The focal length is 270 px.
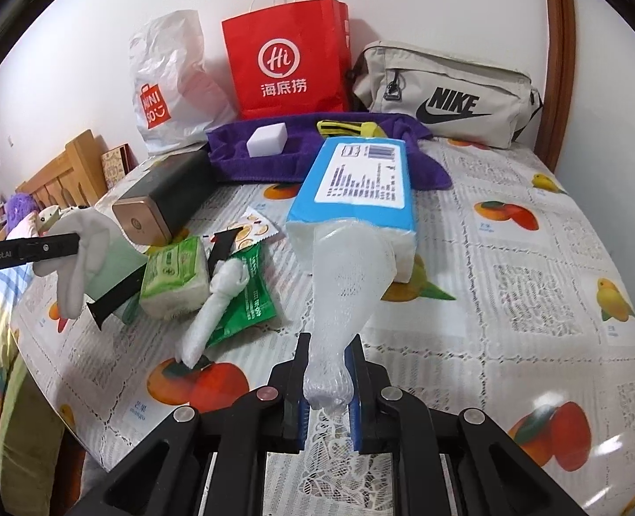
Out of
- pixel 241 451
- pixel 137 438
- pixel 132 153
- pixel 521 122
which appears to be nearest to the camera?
pixel 241 451

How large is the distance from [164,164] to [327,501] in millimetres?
383

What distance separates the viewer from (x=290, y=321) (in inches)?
7.33

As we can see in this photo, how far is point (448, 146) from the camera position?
39.5cm

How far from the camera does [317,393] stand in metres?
0.08

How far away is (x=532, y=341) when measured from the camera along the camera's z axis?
144 millimetres

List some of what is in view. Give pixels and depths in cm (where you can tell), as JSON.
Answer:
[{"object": "rolled white cloth", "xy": [216, 303], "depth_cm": 17.7}, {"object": "green sachet", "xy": [249, 308], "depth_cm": 18.6}, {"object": "blue tissue pack", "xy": [359, 185], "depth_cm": 19.9}, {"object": "orange-print sachet", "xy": [254, 231], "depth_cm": 25.7}, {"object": "black strap", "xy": [118, 297]}, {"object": "foam net", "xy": [346, 290]}]

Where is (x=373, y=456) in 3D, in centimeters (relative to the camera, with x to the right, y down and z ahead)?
(3.0, 10.9, 11.7)

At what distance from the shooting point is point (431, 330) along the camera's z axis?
0.17 m

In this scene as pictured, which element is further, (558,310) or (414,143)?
(414,143)

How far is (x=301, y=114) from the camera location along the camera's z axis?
0.46m

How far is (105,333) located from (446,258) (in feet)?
1.06

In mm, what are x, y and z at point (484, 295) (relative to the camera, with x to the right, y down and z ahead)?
(131, 28, 182)

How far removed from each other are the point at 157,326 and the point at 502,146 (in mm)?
600

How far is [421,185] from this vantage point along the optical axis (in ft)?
0.98

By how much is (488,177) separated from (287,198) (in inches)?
10.96

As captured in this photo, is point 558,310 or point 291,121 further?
point 291,121

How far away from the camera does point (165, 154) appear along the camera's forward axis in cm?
53.8
